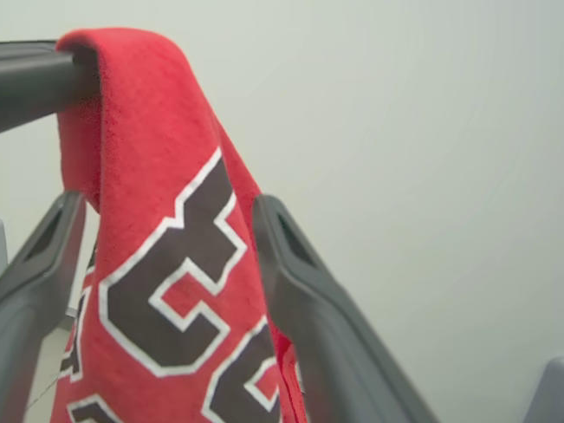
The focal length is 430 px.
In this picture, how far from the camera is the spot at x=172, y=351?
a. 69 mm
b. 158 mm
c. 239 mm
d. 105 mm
d. 105 mm
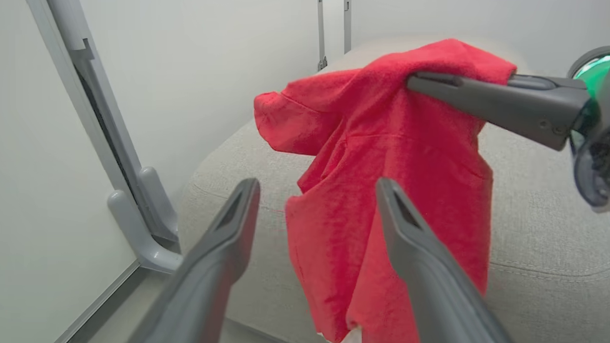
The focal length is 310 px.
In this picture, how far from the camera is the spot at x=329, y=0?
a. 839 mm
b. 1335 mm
b. 1335 mm
